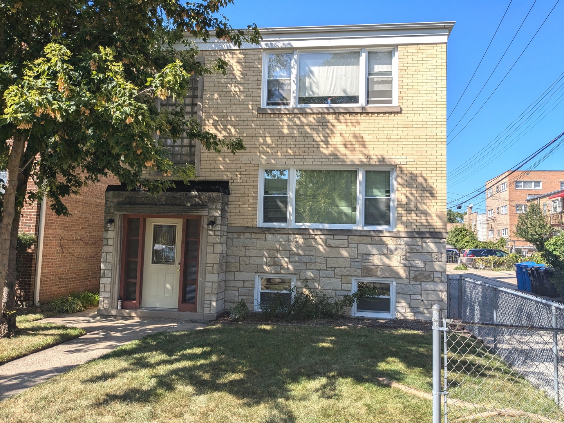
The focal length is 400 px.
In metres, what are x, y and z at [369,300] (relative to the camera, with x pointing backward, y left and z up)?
(-9.27, -2.04, -2.08)

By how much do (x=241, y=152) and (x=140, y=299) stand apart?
4.25 metres

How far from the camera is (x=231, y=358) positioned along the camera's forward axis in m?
5.84

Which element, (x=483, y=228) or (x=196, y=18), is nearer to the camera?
(x=196, y=18)

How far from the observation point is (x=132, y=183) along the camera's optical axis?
748 cm

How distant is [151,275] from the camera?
373 inches

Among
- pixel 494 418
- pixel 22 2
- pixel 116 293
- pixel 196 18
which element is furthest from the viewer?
pixel 116 293

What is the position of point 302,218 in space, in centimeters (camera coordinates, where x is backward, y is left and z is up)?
(-962, -49, -18)

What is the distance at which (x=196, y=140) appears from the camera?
9.38 meters

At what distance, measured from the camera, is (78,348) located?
21.4ft

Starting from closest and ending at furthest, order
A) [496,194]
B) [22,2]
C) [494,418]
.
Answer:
[494,418] < [22,2] < [496,194]

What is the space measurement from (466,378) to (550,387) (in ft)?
2.97

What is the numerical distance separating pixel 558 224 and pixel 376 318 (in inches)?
1497

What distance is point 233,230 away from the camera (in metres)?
9.62

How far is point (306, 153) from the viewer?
9477 millimetres

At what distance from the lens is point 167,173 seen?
234 inches

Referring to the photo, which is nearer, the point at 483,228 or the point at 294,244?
the point at 294,244

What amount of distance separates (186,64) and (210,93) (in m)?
2.01

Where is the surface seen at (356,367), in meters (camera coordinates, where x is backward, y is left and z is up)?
(-5.58, -1.05, -2.19)

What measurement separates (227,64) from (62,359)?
7.03 meters

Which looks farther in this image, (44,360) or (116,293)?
(116,293)

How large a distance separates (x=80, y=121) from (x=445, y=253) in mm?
7735

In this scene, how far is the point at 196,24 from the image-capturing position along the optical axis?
296 inches
